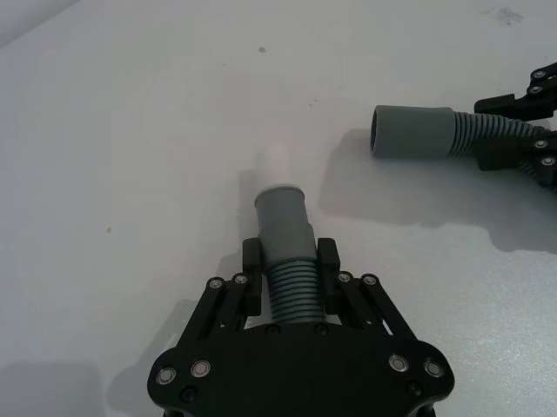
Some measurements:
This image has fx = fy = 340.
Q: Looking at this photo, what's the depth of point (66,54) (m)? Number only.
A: 0.177
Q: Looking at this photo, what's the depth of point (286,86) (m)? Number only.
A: 0.178
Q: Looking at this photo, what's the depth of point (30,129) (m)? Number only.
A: 0.151
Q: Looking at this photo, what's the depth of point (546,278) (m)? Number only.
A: 0.141
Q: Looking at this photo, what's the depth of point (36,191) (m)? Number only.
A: 0.135
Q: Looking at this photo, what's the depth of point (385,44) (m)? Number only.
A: 0.204
